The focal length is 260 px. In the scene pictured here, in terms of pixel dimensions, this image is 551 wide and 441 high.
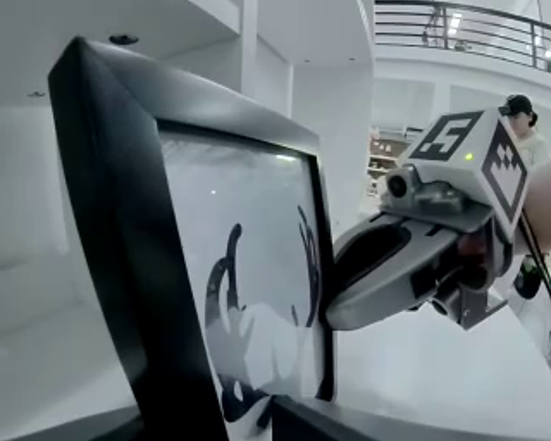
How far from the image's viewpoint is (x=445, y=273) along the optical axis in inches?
6.71

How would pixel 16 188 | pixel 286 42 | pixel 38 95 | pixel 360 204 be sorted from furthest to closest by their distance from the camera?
1. pixel 360 204
2. pixel 286 42
3. pixel 16 188
4. pixel 38 95

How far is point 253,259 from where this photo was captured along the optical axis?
3.74 inches

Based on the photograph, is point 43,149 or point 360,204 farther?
point 360,204

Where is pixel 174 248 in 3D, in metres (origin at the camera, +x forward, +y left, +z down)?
(0.057, 0.023, 0.006)

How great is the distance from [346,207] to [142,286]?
0.81 m

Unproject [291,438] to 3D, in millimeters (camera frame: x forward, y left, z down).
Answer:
(70, -9, 72)

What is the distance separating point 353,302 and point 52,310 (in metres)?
0.31

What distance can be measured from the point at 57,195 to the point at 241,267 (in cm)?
28.0

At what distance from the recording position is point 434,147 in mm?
188

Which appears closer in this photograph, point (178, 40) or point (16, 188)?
point (178, 40)

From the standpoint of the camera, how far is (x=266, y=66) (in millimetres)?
660

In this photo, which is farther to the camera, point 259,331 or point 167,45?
point 167,45

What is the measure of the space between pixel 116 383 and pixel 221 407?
158 mm

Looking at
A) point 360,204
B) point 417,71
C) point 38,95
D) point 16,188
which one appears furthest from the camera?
point 417,71

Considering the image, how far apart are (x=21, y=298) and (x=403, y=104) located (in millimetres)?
5304

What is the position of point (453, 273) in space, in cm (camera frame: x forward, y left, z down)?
(17.9, -13.3, 3.4)

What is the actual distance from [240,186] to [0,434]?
22.6 cm

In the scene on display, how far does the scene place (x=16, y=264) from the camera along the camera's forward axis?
0.622ft

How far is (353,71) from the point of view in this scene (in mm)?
737

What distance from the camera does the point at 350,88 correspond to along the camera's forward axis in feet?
2.46

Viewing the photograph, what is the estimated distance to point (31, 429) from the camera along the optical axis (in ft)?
0.29

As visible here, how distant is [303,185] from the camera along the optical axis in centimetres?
13.6
